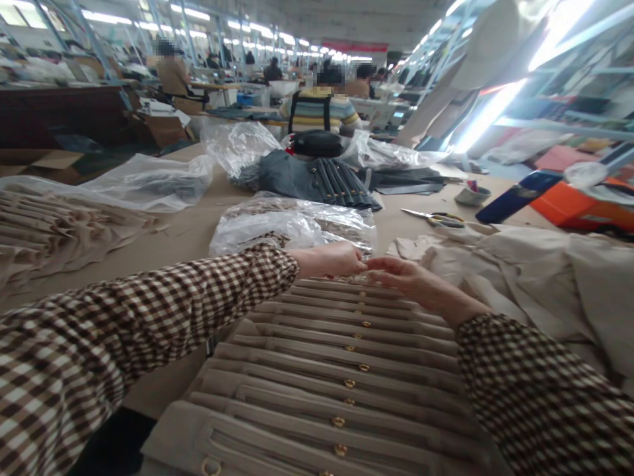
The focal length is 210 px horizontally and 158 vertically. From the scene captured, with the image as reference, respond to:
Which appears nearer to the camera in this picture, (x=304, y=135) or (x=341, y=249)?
(x=341, y=249)

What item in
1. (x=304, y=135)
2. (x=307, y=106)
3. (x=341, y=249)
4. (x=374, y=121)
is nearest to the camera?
(x=341, y=249)

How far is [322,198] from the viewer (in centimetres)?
59.3

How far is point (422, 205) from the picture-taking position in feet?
2.40

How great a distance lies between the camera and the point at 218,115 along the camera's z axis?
1.59 meters

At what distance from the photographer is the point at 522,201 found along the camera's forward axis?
61.7 centimetres

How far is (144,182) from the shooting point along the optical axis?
54.6cm

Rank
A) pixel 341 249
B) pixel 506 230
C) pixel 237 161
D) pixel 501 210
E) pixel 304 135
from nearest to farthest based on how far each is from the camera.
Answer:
pixel 341 249
pixel 506 230
pixel 237 161
pixel 501 210
pixel 304 135

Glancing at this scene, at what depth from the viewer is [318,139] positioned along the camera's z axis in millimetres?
789

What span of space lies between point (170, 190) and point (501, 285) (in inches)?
30.47

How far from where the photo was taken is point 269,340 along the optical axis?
27.2 centimetres

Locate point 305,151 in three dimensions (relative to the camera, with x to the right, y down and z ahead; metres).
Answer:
(-0.049, -0.453, 0.823)

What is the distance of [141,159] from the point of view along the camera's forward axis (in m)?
0.68

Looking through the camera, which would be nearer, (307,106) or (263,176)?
(263,176)

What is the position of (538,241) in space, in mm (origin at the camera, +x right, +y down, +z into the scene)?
(362, 8, 385)

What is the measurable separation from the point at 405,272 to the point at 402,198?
0.53 m

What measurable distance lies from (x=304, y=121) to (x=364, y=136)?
669 mm

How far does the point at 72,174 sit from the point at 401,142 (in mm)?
2841

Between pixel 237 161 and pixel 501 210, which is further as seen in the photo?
pixel 501 210

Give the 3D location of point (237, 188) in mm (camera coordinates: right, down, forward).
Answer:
(-251, -209, 631)

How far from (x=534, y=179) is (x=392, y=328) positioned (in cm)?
63.5

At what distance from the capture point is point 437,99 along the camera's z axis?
83.2 cm

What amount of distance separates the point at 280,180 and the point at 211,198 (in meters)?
0.21
